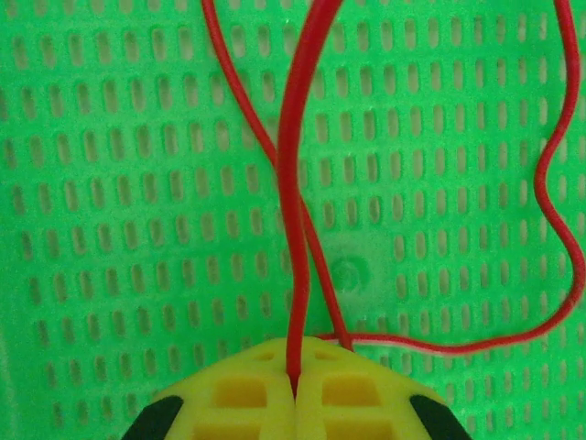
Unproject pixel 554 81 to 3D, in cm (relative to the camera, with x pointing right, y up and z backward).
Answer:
(7.7, 4.1, -10.3)

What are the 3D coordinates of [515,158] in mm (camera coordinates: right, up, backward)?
(67, 19, -105)

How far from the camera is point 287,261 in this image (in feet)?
0.326

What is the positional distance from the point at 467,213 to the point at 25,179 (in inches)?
4.68

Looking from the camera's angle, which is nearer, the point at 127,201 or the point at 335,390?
the point at 335,390

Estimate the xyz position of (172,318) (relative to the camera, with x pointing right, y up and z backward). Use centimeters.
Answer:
(-3.1, -2.6, -9.7)

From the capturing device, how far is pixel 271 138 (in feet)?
0.313

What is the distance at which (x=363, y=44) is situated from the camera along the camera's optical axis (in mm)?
96

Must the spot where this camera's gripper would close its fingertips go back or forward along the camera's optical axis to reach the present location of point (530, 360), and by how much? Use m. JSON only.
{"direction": "forward", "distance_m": 0.020}

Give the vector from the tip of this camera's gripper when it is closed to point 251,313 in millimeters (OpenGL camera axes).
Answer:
(-12, 10, -7)

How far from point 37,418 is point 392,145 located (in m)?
0.120

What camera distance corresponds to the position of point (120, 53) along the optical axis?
0.088 metres

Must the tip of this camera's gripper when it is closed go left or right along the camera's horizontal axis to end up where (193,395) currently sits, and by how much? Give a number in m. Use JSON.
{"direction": "left", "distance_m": 0.019}

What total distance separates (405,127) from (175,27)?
0.066m

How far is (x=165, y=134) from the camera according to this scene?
9.2cm

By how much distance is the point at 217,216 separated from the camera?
96mm

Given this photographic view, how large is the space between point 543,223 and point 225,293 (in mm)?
97

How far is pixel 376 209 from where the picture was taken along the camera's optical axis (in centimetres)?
10.1

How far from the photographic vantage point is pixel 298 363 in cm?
7.2

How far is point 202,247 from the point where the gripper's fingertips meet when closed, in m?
0.037

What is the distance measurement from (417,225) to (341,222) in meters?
0.023

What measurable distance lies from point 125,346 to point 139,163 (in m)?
0.049

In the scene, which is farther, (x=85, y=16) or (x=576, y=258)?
(x=576, y=258)

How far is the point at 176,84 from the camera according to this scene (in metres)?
0.091

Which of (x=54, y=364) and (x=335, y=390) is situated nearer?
(x=335, y=390)
